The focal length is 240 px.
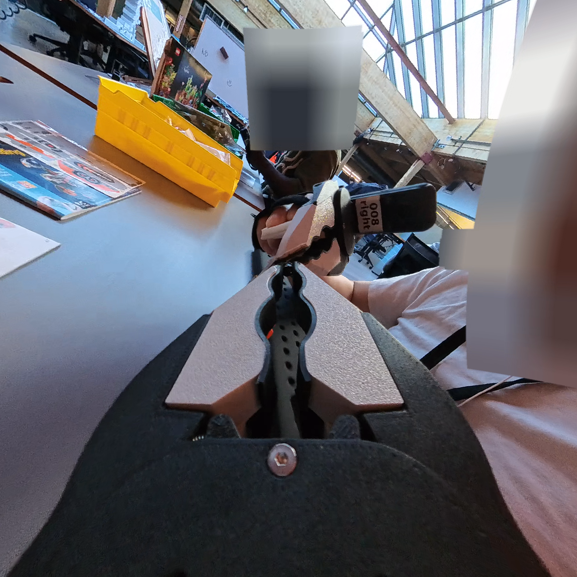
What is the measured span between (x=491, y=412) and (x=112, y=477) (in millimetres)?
304

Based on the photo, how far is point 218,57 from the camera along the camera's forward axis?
306.4cm

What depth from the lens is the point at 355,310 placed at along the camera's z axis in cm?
9.7

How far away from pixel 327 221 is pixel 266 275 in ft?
0.391

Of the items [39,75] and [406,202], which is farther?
[39,75]

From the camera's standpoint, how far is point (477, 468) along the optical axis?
5.2 centimetres

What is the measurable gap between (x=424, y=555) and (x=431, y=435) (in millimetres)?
23

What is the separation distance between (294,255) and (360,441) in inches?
5.38

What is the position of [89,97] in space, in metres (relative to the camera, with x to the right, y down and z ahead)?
(-0.540, -0.522, 0.672)

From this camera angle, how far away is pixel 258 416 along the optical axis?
235mm

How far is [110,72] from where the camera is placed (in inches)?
146.75

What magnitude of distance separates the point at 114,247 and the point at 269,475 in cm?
32.9

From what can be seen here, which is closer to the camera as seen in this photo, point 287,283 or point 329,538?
point 329,538

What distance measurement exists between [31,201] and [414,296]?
1.709 feet

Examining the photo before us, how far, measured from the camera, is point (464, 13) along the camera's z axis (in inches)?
180.17

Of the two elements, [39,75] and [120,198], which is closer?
[120,198]

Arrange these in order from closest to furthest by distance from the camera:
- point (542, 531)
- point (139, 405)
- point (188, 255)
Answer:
point (139, 405) < point (542, 531) < point (188, 255)

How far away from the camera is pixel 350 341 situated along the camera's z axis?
0.083 m

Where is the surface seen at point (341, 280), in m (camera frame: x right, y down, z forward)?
(0.107, -0.015, 0.483)

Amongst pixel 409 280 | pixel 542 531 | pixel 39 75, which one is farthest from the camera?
pixel 39 75

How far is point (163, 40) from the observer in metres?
1.103

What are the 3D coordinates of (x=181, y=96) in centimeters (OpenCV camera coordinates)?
(-46.1, -83.5, 106.8)

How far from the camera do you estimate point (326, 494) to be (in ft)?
0.148
